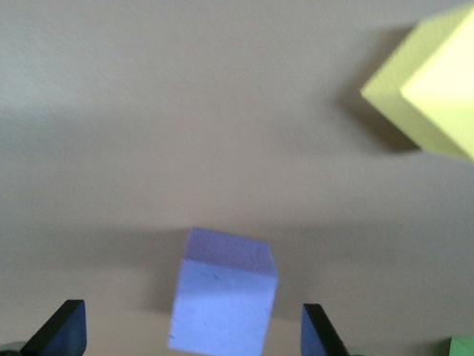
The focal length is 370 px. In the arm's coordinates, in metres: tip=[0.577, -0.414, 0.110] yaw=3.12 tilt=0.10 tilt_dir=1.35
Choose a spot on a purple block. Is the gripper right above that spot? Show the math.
Purple block: pixel (227, 278)
Where the gripper would land: (201, 268)
Error right in the image ≈ 0.015 m
Error up in the image ≈ -0.007 m
Image right, in the arm's axes = (cos(yaw), sin(yaw)) = (cos(3.12), sin(3.12)) = (-1.000, 0.022)
Image up, in the arm's axes = (-sin(yaw), cos(yaw)) = (-0.022, -1.000)
Move = error right · image right + error up · image up = 0.015 · (-1.000, 0.022) + (-0.007) · (-0.022, -1.000) = (-0.015, 0.007) m
Target = tip + move = (0.577, -0.414) + (-0.015, 0.007) = (0.562, -0.407) m
Length of the move = √((-0.015)² + 0.007²) = 0.017 m
Lined up (within 0.02 m)? 0.017 < 0.02, so yes
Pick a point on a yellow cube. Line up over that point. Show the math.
Yellow cube: pixel (446, 85)
Where the gripper would land: (201, 268)
Error right in the image ≈ 0.131 m
Error up in the image ≈ 0.103 m
Image right, in the arm's axes = (cos(yaw), sin(yaw)) = (cos(3.12), sin(3.12)) = (-1.000, 0.022)
Image up, in the arm's axes = (-sin(yaw), cos(yaw)) = (-0.022, -1.000)
Move = error right · image right + error up · image up = 0.131 · (-1.000, 0.022) + 0.103 · (-0.022, -1.000) = (-0.133, -0.100) m
Target = tip + move = (0.577, -0.414) + (-0.133, -0.100) = (0.444, -0.514) m
Length of the move = √((-0.133)² + (-0.100)²) = 0.166 m
Already lined up (within 0.02 m)? 0.166 ≥ 0.02, so no
